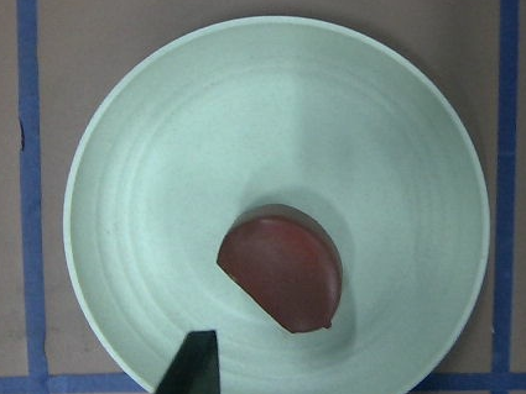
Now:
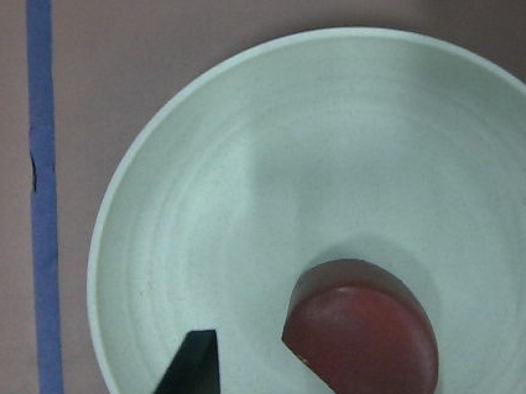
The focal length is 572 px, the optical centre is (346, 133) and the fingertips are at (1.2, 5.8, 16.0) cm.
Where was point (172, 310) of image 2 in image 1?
[134, 247]
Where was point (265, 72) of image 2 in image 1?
[206, 52]
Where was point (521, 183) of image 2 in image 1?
[416, 145]
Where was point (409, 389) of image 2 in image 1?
[318, 303]
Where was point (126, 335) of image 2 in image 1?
[96, 267]
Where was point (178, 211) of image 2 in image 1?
[139, 166]
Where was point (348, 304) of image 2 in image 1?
[267, 232]
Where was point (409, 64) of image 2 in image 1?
[322, 47]
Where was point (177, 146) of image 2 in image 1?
[137, 112]
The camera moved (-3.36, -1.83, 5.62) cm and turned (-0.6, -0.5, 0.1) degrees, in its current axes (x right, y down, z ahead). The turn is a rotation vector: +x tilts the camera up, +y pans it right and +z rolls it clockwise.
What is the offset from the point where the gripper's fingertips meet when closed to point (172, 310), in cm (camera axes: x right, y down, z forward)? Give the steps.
In image 1: (134, 247)
Lens distortion: small
Corrected for the turn = (134, 247) rotated by (0.6, 0.5, -0.1) degrees = (140, 241)
Parallax in y = 241 - 310 = -69 px
Pixels from centre = 241 - 133 = 108 px
Depth = (focal length * move down - pixels from centre * move ahead) / parallax = (572 * (-1.83) - 108 * 5.62) / (-69) = (-1046.76 - 606.96) / (-69) = -1653.72 / (-69) = 24.0 cm
Right of the camera = (x - centre x) * depth / focal length = (172 - 346) * 24.0 / 572 = -7.3 cm
Down from the camera = (y - centre y) * depth / focal length = (310 - 133) * 24.0 / 572 = 7.4 cm
From the fingertips = (right, down, depth) - fingertips = (-7.3, 7.4, 24.0) - (1.2, 5.8, 16.0) = (-8.5, 1.6, 8.0) cm
Between the fingers? no
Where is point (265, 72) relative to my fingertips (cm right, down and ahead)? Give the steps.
In image 1: (206, 52)
Lens distortion: small
Corrected for the turn = (206, 52) rotated by (0.6, 0.5, -0.1) degrees = (211, 46)
Parallax in x = 211 - 265 = -54 px
Pixels from centre = 211 - 346 = -135 px
Depth = (focal length * move right - pixels from centre * move ahead) / parallax = (572 * (-3.36) - (-135) * 5.62) / (-54) = (-1921.92 - (-758.7)) / (-54) = -1163.22 / (-54) = 21.5 cm
Right of the camera = (x - centre x) * depth / focal length = (265 - 346) * 21.5 / 572 = -3.0 cm
Down from the camera = (y - centre y) * depth / focal length = (72 - 133) * 21.5 / 572 = -2.3 cm
From the fingertips = (right, down, depth) - fingertips = (-3.0, -2.3, 21.5) - (1.2, 5.8, 16.0) = (-4.2, -8.1, 5.5) cm
Between the fingers? no
